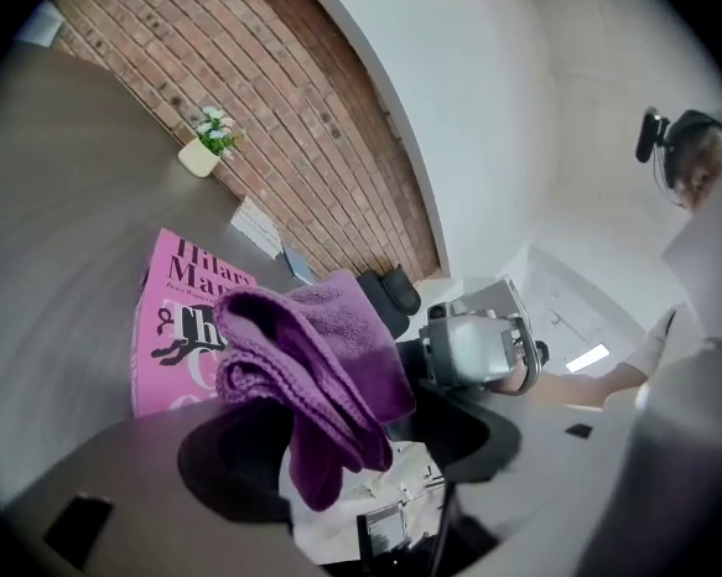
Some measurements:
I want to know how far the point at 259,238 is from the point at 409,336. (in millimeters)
1125
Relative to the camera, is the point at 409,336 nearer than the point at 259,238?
Nope.
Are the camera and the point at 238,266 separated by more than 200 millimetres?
Yep.
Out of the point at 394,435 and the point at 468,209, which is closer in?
point at 394,435
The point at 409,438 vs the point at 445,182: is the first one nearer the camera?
Yep.
